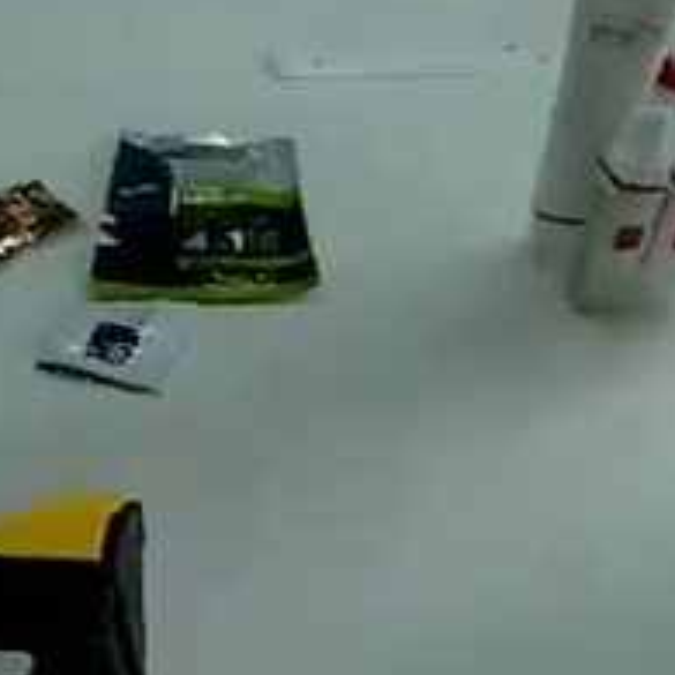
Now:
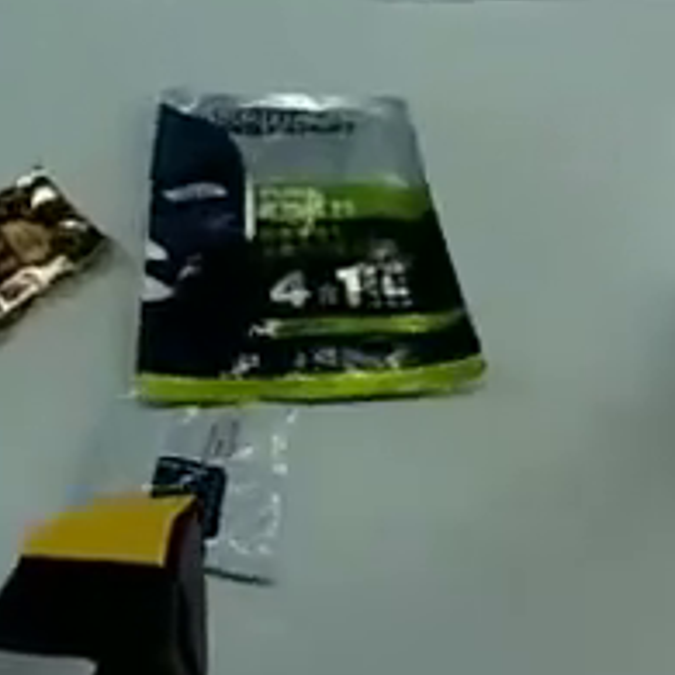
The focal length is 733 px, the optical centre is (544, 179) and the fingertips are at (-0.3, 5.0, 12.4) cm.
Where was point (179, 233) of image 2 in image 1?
[126, 212]
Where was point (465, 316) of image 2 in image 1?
[310, 258]
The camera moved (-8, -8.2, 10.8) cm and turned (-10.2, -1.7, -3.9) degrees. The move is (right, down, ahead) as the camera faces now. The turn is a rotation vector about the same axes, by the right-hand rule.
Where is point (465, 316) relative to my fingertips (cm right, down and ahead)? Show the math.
Match in image 1: (310, 258)
Lens distortion: small
Without the rotation = (310, 258) rotated by (10.2, 1.7, 3.9) degrees = (334, 112)
Disparity in y = 112 − 316 = -204 px
Pixels from centre = 112 − 179 = -67 px
Depth = (focal length × move down − pixels from centre × move ahead) ÷ disparity = (733 × (-8.2) − (-67) × 10.8) ÷ (-204) = (-6010.6 − (-723.6)) ÷ (-204) = -5287 ÷ (-204) = 25.9 cm
Right of the camera = (x − centre x) × depth ÷ focal length = (465 − 544) × 25.9 ÷ 733 = -2.8 cm
Down from the camera = (y − centre y) × depth ÷ focal length = (316 − 179) × 25.9 ÷ 733 = 4.8 cm
Offset = (right, down, depth) − fingertips = (-2.8, 4.8, 25.9) − (-0.3, 5.0, 12.4) = (-2.5, -0.2, 13.5) cm
Between the fingers? no
